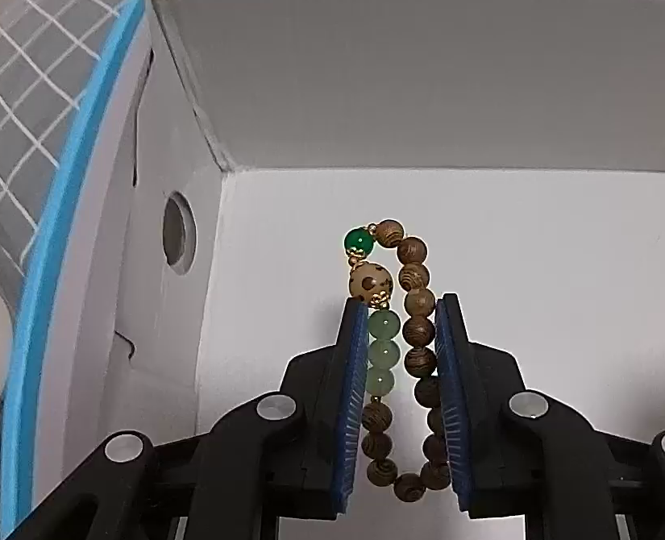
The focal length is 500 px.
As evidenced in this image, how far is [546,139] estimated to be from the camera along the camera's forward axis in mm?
218

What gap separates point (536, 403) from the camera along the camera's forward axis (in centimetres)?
7.4

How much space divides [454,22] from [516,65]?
0.04m

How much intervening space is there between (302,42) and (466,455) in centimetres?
15.7

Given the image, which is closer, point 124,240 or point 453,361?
point 453,361

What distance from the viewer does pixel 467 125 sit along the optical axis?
21.3 centimetres

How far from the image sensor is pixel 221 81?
0.19 meters

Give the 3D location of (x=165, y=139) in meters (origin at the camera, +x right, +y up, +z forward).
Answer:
(-0.066, 0.048, 0.180)

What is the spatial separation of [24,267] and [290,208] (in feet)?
0.56

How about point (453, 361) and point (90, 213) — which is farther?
point (90, 213)

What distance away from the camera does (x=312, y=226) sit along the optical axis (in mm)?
239

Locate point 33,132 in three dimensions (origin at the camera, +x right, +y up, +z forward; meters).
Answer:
(-0.204, 0.082, 0.280)

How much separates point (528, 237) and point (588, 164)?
0.06m

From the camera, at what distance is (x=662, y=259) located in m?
0.22

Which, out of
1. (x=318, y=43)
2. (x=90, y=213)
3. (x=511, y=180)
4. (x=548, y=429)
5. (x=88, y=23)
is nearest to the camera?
(x=548, y=429)

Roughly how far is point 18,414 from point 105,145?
0.08 meters

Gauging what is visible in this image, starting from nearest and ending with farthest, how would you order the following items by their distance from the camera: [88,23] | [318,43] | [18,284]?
[318,43], [18,284], [88,23]

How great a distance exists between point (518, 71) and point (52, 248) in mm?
178

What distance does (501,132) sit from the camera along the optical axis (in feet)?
0.71

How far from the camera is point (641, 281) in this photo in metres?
0.21

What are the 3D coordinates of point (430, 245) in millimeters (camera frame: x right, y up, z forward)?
(46, 11, 231)

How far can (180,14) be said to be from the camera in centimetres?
15.8
